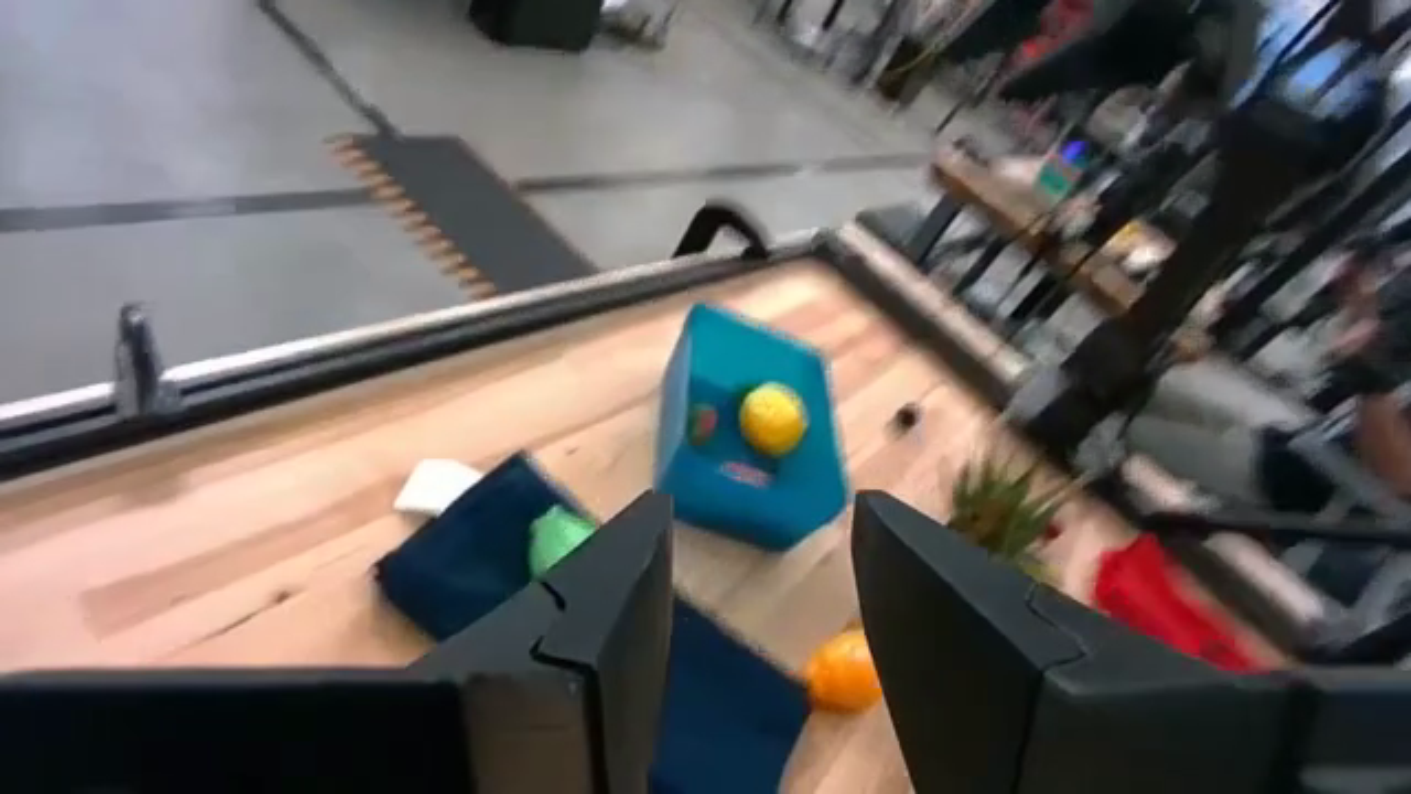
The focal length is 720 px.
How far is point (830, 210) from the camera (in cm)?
366.3
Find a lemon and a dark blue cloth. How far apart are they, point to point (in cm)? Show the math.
Lemon: at (772, 409), depth ≈ 56.7 cm
Dark blue cloth: at (453, 572), depth ≈ 37.9 cm
Difference in the image plane ≈ 20.5 cm
Depth difference = 56.7 − 37.9 = 18.8 cm
Distance = √(difference in the image plane² + depth difference²) = √(20.5² + 18.8²) = 27.8 cm
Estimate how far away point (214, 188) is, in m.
1.771
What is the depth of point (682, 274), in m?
0.725
